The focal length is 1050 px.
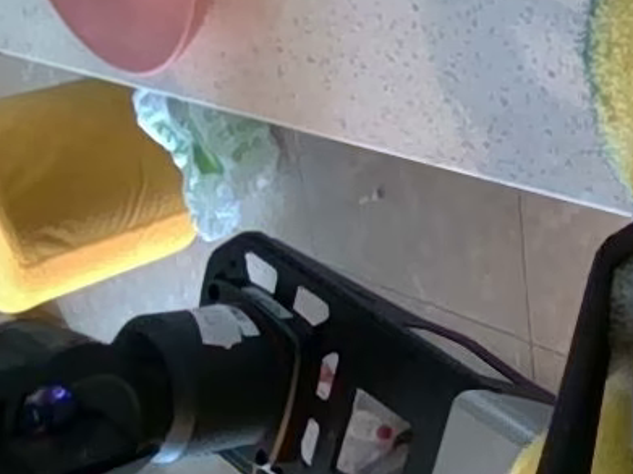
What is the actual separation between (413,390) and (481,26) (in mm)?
233

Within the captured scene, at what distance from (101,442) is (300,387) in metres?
0.11

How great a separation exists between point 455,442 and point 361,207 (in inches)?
59.66

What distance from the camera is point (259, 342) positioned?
0.65 meters

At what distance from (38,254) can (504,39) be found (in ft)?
6.39

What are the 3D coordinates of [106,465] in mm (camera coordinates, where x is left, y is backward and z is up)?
(111, -613, -126)

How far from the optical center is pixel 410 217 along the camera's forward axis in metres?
1.96

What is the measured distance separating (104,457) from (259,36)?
24.4 centimetres

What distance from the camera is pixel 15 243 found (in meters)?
2.25

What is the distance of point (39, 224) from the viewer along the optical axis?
2267mm

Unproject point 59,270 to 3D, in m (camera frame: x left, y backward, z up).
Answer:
(0.503, -2.325, -0.073)

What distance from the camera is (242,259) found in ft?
2.29

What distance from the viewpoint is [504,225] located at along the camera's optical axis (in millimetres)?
1764

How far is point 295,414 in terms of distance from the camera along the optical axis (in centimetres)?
65.1

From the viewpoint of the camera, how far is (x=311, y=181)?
2182 mm

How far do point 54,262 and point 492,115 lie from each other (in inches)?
76.52

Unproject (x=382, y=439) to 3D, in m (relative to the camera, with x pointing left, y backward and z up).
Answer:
(-0.039, -0.613, -0.117)

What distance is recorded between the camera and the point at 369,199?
2040 millimetres
